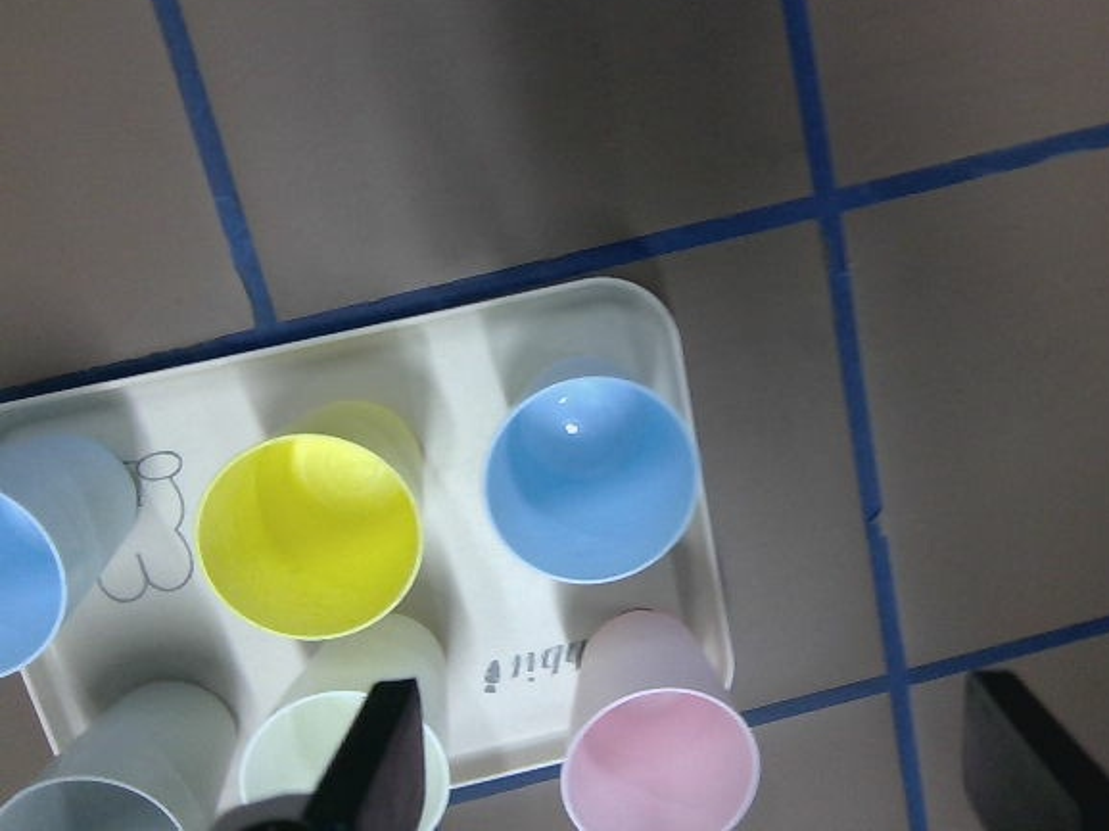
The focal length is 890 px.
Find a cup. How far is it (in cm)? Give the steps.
Pixel: (662, 755)
Opposite edges: (572, 720), (743, 720)
Apparent size = 743 - 572 = 171 px
True size ≈ 6.4 cm
Depth = focal length × true size / apparent size = 890 × 6.4 / 171 = 33.3 cm
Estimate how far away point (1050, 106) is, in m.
0.380
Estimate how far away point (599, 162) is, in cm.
36.6
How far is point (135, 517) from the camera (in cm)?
37.4
